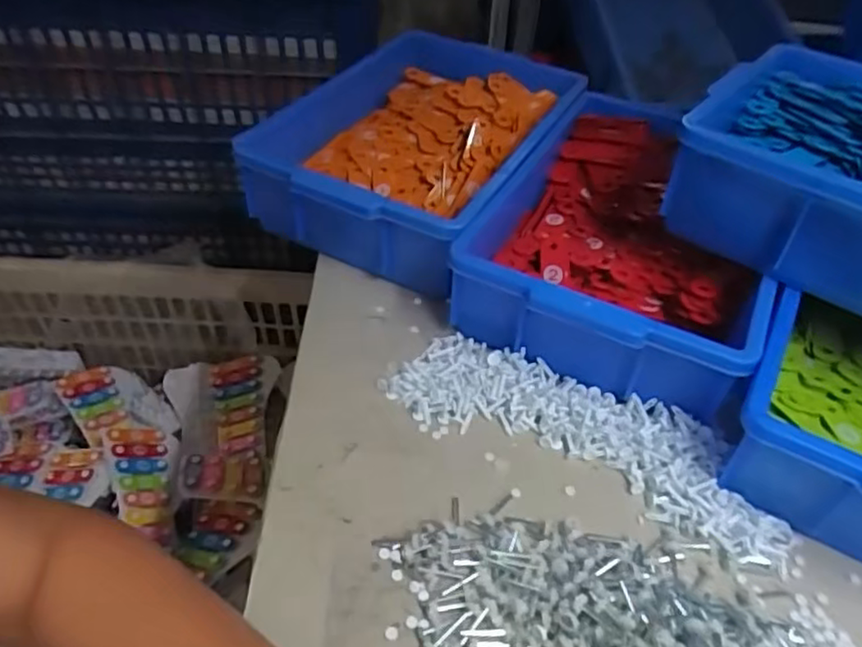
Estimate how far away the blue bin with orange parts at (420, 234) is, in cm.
71.7
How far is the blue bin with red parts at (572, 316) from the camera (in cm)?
63.0
